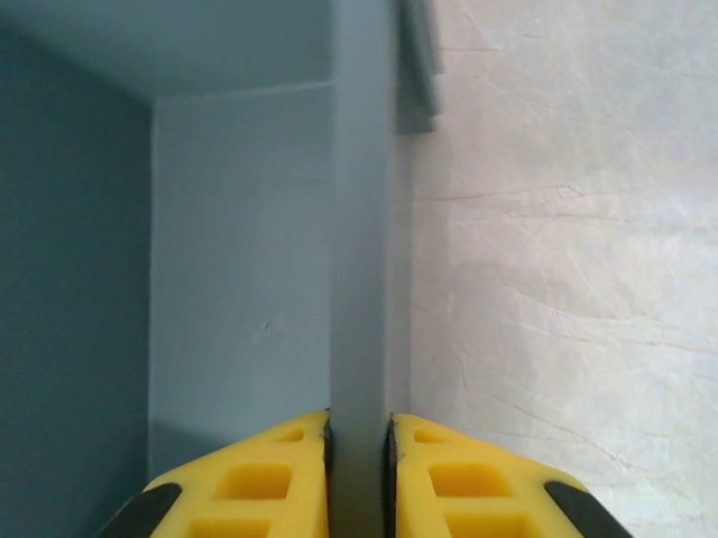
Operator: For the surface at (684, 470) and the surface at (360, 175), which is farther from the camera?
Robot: the surface at (684, 470)
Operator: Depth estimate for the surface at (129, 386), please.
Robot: ~20.3 centimeters
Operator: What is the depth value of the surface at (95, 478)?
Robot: ~18.6 centimeters
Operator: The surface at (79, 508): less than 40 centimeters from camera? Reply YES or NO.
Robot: YES
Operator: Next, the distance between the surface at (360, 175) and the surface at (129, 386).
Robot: ~17.7 centimeters
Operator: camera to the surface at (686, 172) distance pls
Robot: ~16.3 centimeters
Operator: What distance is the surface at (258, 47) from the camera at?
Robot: ~17.1 centimeters
